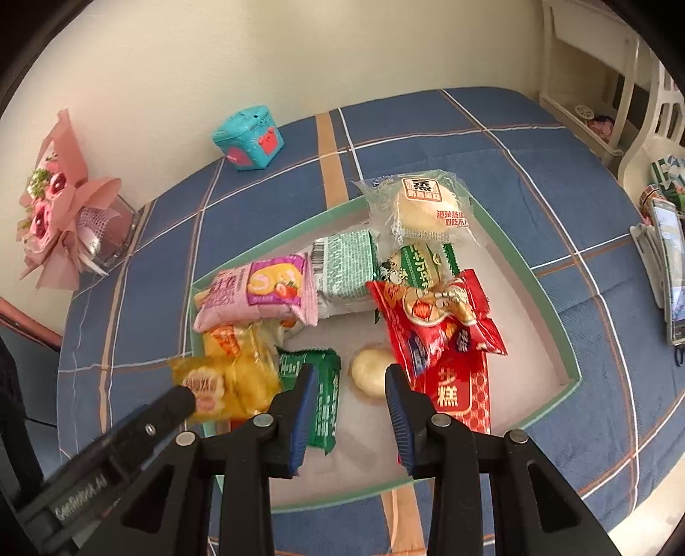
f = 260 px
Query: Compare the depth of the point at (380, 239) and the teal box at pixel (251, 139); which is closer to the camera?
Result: The point at (380, 239)
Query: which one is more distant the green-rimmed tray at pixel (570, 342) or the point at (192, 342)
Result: The point at (192, 342)
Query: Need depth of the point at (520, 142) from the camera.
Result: 25.0 cm
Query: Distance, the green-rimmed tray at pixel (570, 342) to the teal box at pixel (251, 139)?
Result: 41.6 cm
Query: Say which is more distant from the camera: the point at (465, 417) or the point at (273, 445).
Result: The point at (465, 417)
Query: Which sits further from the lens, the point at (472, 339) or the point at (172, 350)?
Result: The point at (172, 350)
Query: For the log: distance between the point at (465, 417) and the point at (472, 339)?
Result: 4.9 cm
